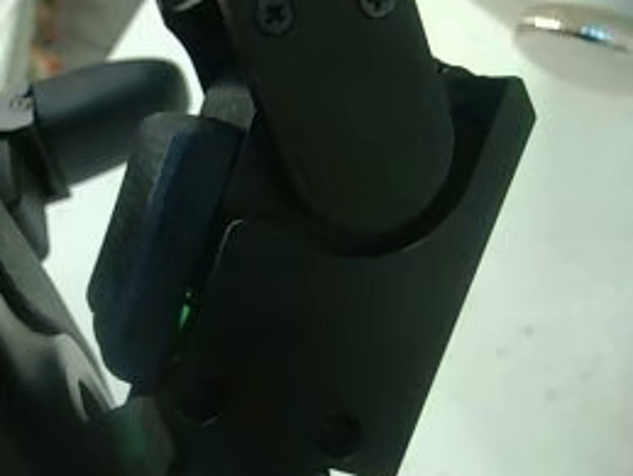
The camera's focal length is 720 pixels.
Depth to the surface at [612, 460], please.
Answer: About 20 cm
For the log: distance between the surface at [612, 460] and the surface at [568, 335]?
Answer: About 3 cm
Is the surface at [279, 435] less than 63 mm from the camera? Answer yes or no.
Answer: No
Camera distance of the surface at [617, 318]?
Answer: About 21 cm
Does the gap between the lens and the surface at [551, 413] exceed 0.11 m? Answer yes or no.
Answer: Yes
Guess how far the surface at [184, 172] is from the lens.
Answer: About 7 cm
